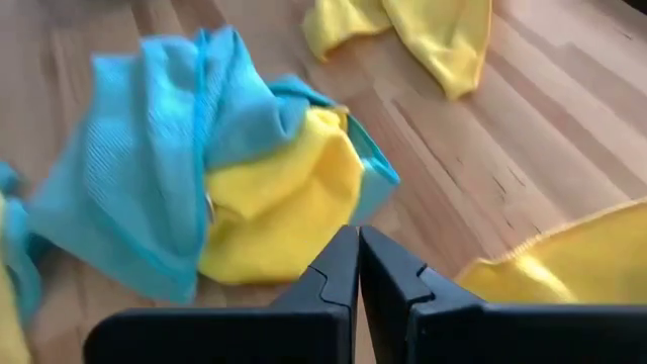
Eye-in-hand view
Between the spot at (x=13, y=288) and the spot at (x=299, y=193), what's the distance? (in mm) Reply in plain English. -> It comes to 203 millimeters.
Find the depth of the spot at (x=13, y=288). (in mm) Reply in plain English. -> I'd say 215 millimeters.
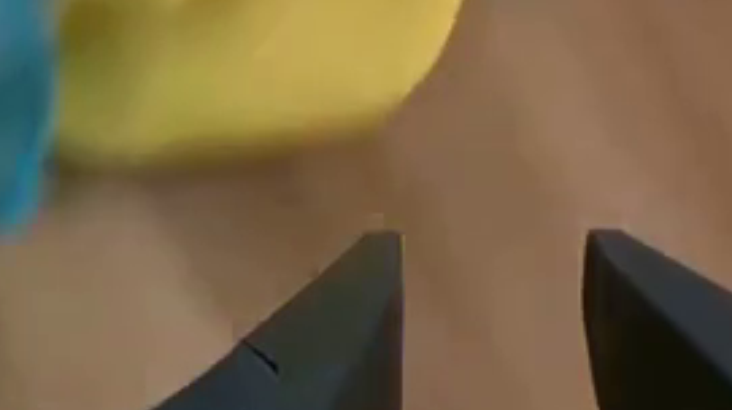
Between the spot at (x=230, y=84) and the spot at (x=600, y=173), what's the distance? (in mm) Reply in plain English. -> It comes to 87 millimeters.
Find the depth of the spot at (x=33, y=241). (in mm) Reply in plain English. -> I'd say 209 millimeters.
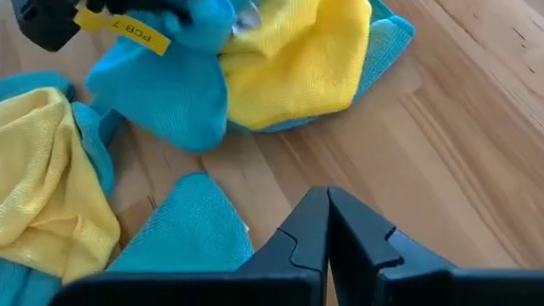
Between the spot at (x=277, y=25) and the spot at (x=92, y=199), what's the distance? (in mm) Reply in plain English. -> It comes to 193 millimeters.
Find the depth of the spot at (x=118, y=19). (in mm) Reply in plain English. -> I'd say 211 millimeters.
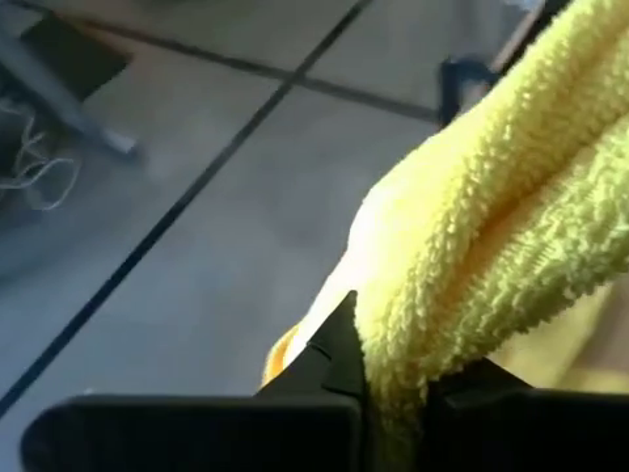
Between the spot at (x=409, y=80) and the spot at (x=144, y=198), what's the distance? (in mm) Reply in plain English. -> It comes to 1328 millimeters.
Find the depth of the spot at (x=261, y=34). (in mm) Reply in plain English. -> I'd say 2465 millimeters.
